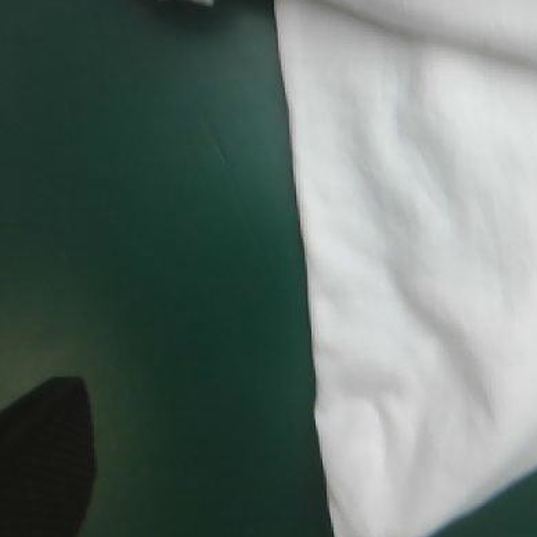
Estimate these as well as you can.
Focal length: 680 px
How much does the wrist need to advance for the fingertips to be even with the white cloth at 532,126?
Answer: Ignoring sideways offset, the white cloth at 532,126 is ahead of the fingertips along the approach axis by 16.4 centimetres.
Is my end effector aligned on the white cloth at 532,126 inside 5 centimetres? Yes or no?
Answer: no
